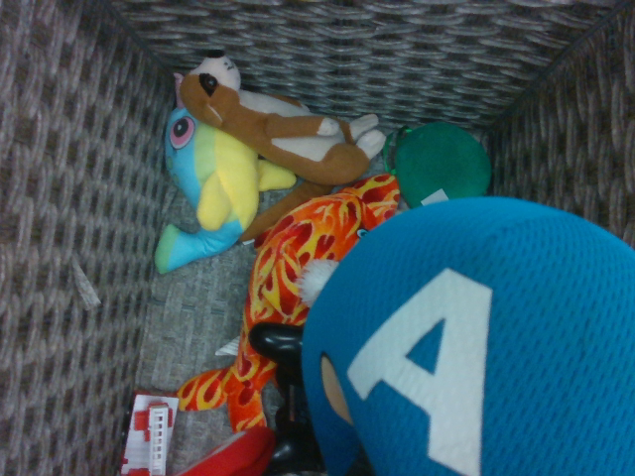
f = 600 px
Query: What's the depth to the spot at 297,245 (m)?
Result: 0.552
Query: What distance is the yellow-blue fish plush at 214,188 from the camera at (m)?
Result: 0.572
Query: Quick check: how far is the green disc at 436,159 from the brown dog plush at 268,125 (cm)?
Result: 17.5
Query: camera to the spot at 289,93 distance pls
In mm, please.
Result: 597
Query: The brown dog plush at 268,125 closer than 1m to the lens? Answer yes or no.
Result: Yes.
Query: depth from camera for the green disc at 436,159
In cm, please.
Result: 60.4
